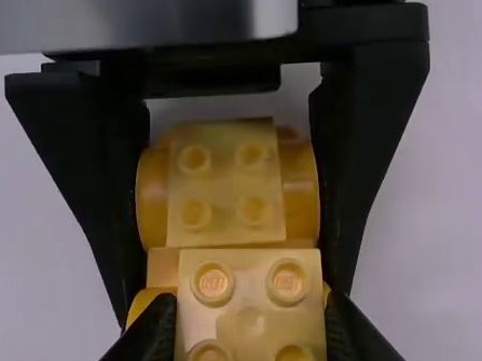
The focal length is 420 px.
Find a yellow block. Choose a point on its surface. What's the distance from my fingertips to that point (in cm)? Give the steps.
Where the fingertips would meet: pixel (253, 316), depth ≈ 9.5 cm
Yellow block: pixel (250, 342), depth ≈ 8.5 cm
Forward = object depth − fingertip depth = 8.5 − 9.5 = -1.0 cm
Right of the fingertips ≈ -0.1 cm
Down from the fingertips ≈ 0.2 cm
Distance = √(forward² + right² + down²) = √((-1.0)² + (-0.1)² + 0.2²) = 1.0 cm
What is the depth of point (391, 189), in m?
0.159
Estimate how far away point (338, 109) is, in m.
0.107
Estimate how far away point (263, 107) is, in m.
0.178
